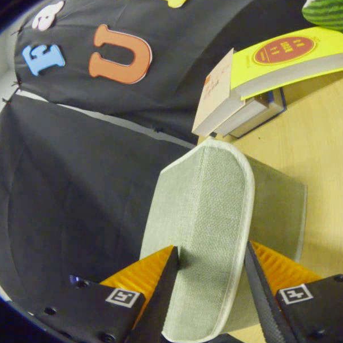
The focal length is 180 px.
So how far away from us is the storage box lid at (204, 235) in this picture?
12.3 cm.

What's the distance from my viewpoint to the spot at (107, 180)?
96.5 cm.

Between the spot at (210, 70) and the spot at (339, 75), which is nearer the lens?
The spot at (339, 75).

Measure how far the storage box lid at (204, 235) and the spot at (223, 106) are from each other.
30.0 cm.

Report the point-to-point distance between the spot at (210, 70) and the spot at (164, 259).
67.1 cm.

